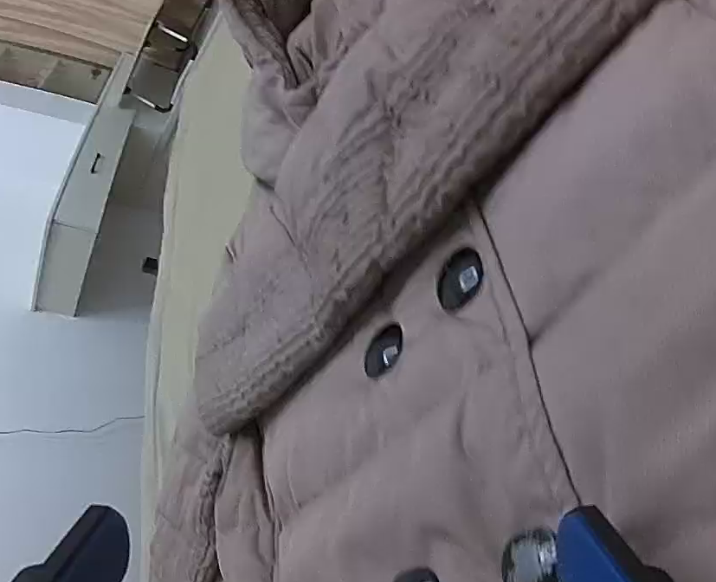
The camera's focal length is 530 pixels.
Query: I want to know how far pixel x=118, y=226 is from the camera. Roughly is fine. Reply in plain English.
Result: Estimated at 2.3 m.
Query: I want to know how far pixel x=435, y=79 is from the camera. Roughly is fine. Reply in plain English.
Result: Estimated at 0.2 m.
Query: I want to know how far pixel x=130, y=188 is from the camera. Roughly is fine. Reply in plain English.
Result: Estimated at 2.4 m.
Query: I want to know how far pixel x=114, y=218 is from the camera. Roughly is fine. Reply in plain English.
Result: Estimated at 2.3 m.
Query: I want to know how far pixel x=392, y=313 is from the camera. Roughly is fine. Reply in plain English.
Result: Estimated at 0.2 m.
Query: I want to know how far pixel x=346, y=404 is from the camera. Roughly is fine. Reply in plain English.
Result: Estimated at 0.2 m.
